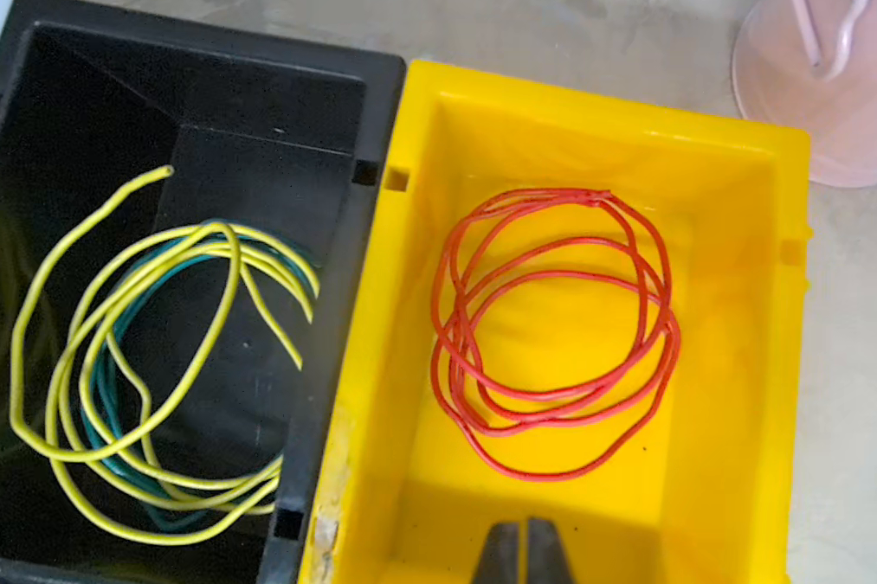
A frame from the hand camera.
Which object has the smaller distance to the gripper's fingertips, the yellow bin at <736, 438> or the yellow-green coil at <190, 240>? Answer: the yellow bin
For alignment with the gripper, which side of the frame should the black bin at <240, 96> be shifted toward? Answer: right
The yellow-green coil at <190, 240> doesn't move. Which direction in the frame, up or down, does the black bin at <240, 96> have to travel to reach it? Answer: down
